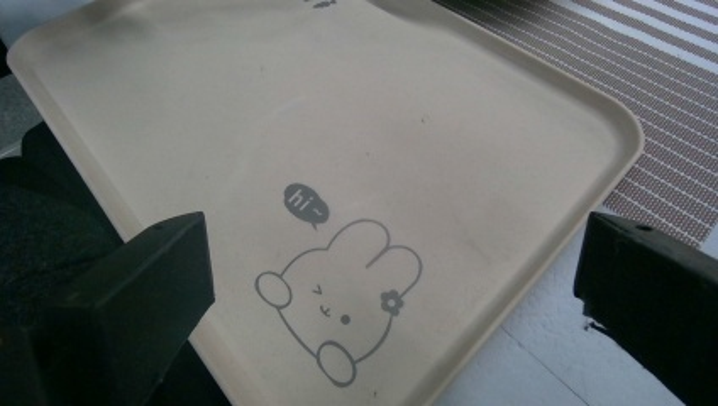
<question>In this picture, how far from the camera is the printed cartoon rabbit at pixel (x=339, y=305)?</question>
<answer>approximately 17.9 centimetres</answer>
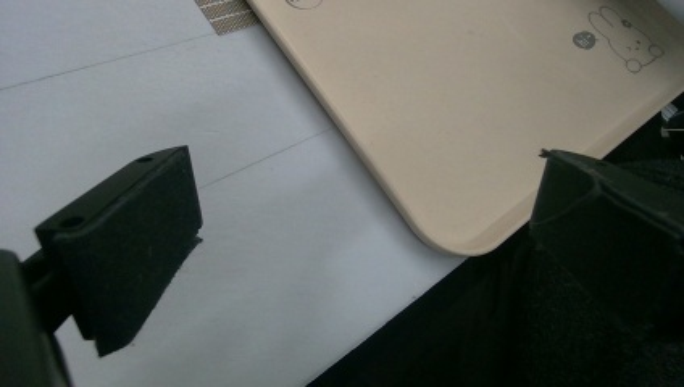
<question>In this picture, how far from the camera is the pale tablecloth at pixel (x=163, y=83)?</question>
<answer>approximately 19.6 centimetres</answer>
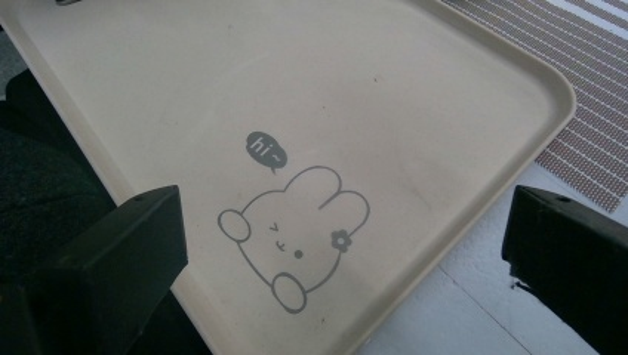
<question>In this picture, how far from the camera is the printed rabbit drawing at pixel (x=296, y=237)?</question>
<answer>approximately 17.4 centimetres</answer>
